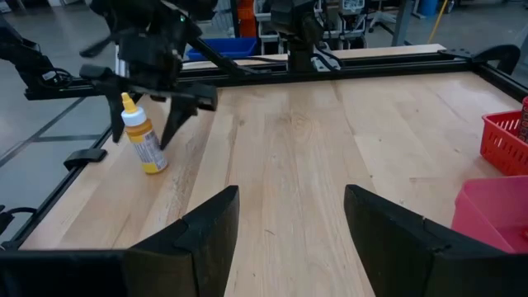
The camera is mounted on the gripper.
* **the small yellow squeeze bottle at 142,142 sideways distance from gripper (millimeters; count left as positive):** 174
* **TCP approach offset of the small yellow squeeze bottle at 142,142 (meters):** 0.24
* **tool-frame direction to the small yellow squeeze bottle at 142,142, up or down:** down
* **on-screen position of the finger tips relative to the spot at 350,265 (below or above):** above
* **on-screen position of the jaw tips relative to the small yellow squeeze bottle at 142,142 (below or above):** below
